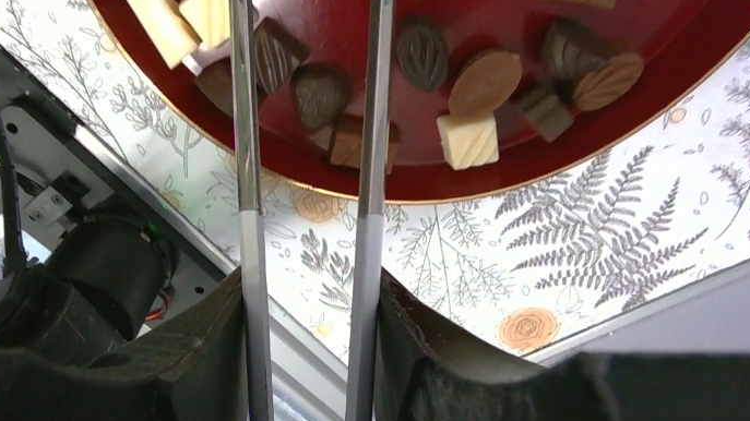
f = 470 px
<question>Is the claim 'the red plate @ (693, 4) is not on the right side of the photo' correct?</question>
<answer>No.</answer>
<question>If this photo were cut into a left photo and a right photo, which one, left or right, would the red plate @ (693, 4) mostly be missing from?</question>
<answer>Left.</answer>
